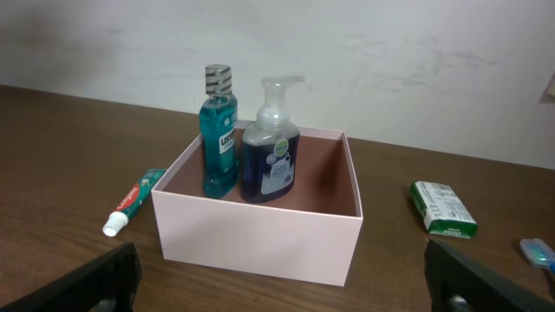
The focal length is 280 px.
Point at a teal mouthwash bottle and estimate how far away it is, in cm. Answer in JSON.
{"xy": [218, 111], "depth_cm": 33.3}
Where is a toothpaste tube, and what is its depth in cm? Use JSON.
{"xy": [127, 207], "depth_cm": 34.4}
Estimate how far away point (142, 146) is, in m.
0.521
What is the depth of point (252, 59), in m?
0.591
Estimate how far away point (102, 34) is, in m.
0.645
